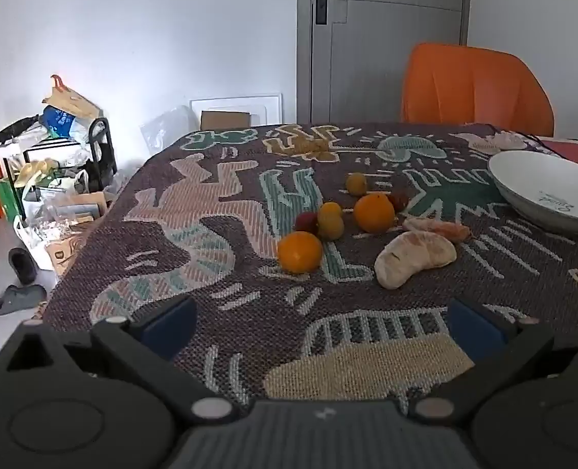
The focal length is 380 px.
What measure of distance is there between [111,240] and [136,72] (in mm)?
1656

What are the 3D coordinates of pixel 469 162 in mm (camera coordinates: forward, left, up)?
(527, -276, 109)

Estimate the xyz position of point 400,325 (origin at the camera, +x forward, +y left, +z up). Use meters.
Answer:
(0.270, -0.082, -0.069)

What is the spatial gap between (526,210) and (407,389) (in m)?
0.27

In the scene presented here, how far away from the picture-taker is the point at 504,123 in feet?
2.98

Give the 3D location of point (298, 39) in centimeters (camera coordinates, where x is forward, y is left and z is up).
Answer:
(164.5, -2.9, 93.0)

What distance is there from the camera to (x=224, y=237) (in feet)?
1.23

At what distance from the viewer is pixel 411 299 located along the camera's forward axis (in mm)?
293

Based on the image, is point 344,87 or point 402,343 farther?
point 344,87

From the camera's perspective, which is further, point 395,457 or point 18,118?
point 18,118

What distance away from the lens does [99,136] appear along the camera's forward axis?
1.72 m

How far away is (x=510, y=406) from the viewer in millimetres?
54

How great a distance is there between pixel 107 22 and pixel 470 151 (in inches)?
71.31

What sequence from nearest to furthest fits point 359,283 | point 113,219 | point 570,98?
point 359,283 < point 113,219 < point 570,98

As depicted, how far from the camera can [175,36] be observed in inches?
63.20

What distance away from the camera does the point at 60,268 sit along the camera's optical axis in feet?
4.05

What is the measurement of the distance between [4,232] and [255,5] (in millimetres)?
1854

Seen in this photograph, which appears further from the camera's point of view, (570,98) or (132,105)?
(132,105)

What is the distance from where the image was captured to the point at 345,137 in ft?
2.06

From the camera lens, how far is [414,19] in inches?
63.01

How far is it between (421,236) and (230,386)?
216 mm

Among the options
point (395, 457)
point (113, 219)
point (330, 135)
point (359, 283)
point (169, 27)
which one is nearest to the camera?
point (395, 457)

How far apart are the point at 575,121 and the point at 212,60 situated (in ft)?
5.25
